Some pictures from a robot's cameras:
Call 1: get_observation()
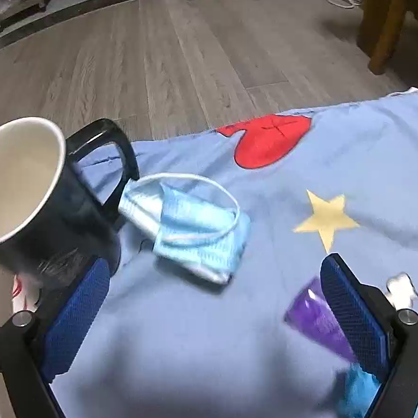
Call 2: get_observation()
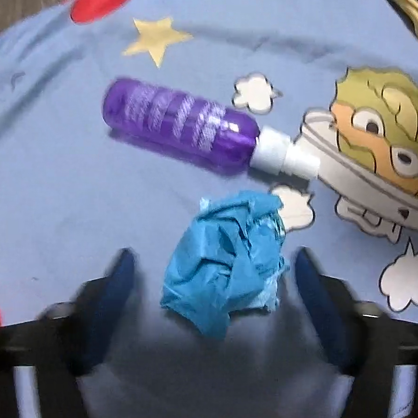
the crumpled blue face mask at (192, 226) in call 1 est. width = 86 millimeters
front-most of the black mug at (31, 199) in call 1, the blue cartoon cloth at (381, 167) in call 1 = the black mug
